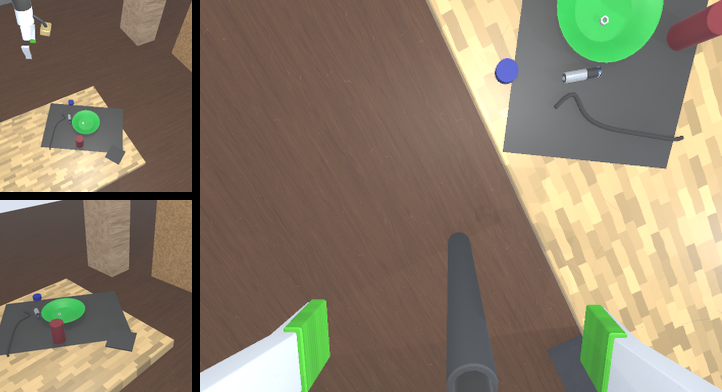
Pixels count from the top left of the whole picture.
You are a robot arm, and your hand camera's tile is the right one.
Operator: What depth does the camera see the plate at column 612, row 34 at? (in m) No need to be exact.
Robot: 0.38 meters.
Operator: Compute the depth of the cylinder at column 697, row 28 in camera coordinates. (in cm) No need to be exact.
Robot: 34 centimeters.
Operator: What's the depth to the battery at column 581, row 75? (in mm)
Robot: 376 millimeters.
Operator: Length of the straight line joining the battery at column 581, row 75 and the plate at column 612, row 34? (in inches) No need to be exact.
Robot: 3 inches.
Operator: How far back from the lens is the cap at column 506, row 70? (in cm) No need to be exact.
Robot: 37 centimeters.
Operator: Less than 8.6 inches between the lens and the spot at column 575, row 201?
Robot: No.
